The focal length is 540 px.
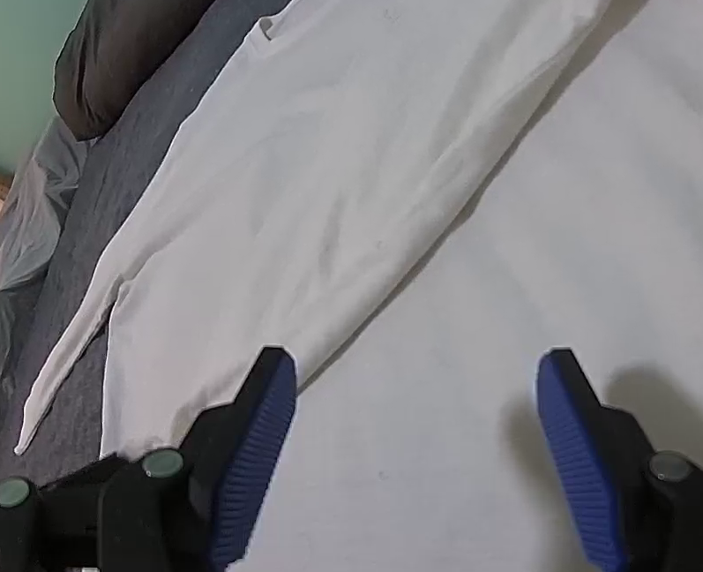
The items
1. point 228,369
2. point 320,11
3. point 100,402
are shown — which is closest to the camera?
point 228,369

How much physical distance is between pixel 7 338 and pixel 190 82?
735 mm

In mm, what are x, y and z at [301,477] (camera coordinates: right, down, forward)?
(-23, 83, 227)

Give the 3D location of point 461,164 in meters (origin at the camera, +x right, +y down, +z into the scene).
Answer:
(0.045, -0.049, 0.216)

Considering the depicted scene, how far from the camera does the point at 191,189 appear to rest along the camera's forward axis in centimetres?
45.8

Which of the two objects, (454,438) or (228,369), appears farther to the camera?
(228,369)

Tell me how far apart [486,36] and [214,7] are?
2.489 ft

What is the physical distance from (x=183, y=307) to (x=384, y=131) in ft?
0.67

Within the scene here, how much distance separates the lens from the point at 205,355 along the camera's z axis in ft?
1.08

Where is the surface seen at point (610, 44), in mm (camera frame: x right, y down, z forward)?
(97, -90, 174)

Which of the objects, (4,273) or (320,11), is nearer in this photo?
(320,11)

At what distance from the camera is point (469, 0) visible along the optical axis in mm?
252

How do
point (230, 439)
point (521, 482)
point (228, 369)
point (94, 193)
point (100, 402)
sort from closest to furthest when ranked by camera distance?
point (230, 439)
point (521, 482)
point (228, 369)
point (100, 402)
point (94, 193)

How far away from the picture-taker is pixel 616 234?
0.498ft

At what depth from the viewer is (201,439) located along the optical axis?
9.3 cm

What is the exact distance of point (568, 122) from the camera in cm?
18.0

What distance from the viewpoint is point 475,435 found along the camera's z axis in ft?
0.55

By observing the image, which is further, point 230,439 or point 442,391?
point 442,391

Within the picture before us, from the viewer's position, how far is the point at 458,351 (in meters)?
0.19

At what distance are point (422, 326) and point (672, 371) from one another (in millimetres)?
99

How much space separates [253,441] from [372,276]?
14.5 cm

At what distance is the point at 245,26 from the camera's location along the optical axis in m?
0.63

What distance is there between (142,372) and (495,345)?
0.32m
